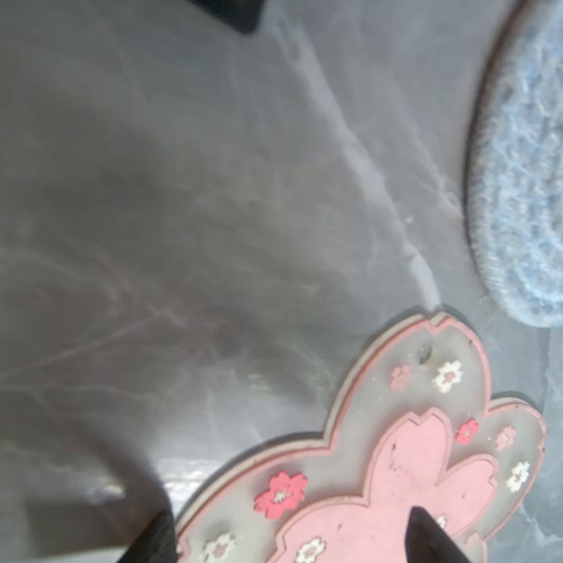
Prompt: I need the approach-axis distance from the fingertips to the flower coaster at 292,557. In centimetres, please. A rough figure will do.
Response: roughly 1 cm

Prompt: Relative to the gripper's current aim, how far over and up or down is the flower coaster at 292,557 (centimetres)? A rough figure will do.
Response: left by 0 cm / down by 3 cm

